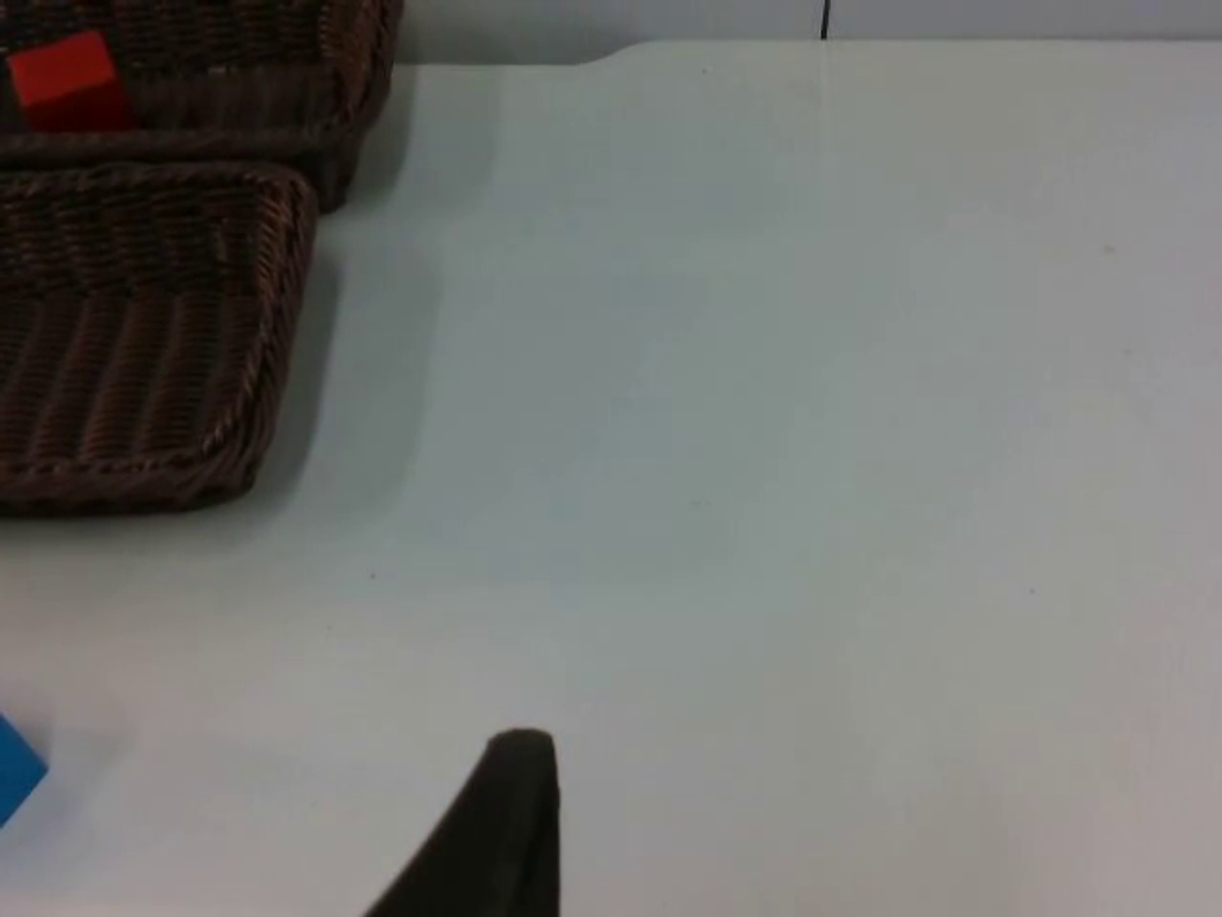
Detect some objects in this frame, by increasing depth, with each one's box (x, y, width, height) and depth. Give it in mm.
1. brown wicker basket: [0, 164, 317, 350]; 559 mm
2. red cube: [8, 31, 128, 101]; 592 mm
3. brown wicker basket: [0, 0, 403, 210]; 677 mm

